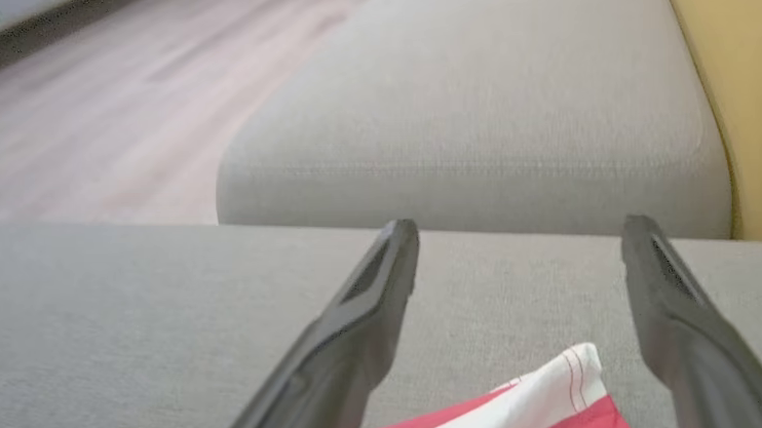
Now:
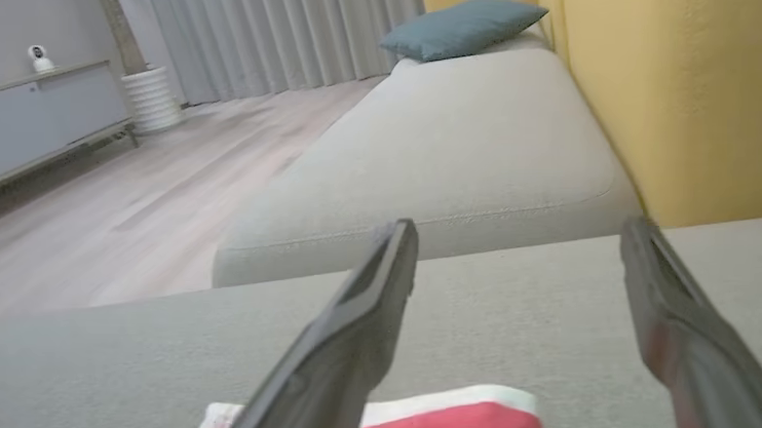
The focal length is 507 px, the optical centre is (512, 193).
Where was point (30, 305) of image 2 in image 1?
[62, 155]
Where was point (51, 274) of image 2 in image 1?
[84, 123]
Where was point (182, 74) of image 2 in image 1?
out of view
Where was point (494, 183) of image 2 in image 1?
[550, 125]
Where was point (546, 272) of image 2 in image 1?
[612, 317]
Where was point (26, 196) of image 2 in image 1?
[64, 30]
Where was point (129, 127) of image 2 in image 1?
out of view
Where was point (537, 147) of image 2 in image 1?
[609, 76]
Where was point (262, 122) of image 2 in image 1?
out of view
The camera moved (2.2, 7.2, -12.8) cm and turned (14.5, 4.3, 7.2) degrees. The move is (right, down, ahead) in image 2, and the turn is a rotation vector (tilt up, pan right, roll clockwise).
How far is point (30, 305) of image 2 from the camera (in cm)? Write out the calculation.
In image 1: (62, 155)
Lens distortion: too large to triangulate
Depth by eye ≈ 128.4 cm
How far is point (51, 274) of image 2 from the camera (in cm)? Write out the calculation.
In image 1: (84, 123)
Lens distortion: too large to triangulate
Depth by eye ≈ 143.7 cm
